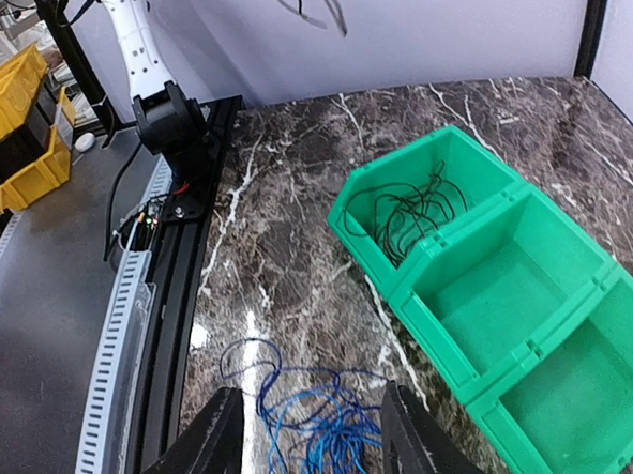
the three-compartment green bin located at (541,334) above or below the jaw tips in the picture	above
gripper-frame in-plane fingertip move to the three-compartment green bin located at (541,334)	right: 17.1 centimetres, down: 8.9 centimetres
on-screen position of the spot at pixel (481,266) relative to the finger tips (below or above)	above
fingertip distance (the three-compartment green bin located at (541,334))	22.1 centimetres
